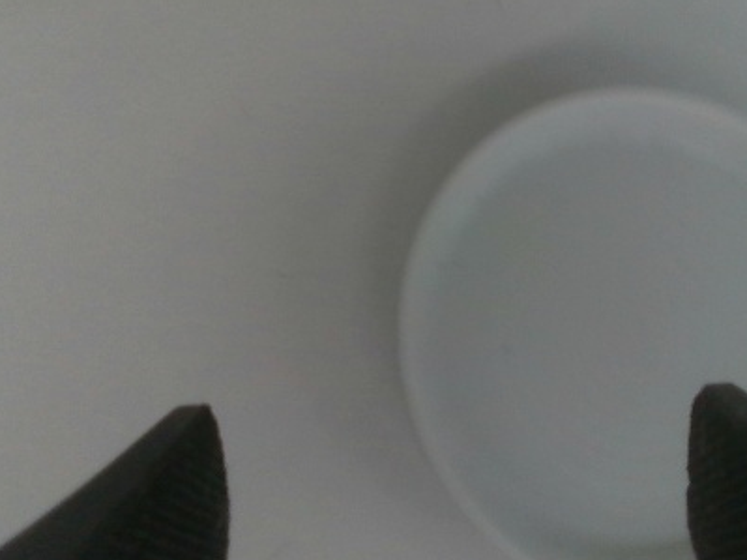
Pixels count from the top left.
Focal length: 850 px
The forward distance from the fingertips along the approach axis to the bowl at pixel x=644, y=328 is 0.201 m.
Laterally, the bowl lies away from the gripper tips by 0.078 m right.
